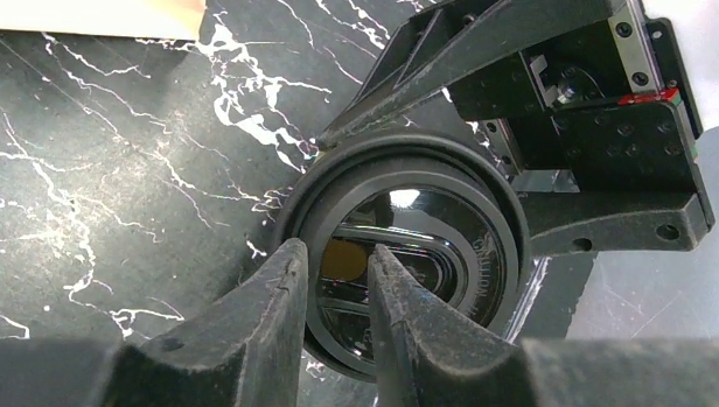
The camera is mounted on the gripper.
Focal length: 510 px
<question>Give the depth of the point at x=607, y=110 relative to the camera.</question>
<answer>Approximately 0.199 m</answer>
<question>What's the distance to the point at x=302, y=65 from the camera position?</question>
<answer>Approximately 0.378 m</answer>
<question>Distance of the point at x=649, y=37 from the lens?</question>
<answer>Approximately 0.182 m</answer>
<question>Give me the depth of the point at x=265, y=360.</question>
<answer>Approximately 0.077 m</answer>
